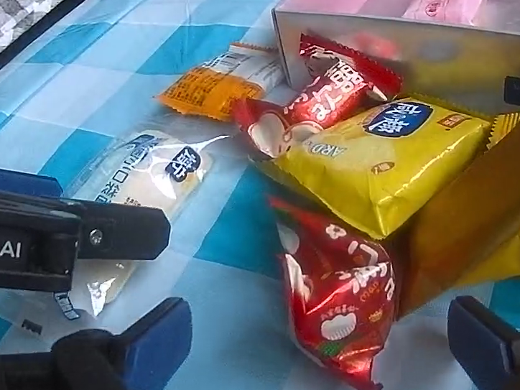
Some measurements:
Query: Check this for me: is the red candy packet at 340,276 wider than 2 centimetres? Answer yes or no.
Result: Yes
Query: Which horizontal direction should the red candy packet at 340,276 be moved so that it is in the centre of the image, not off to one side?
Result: Left
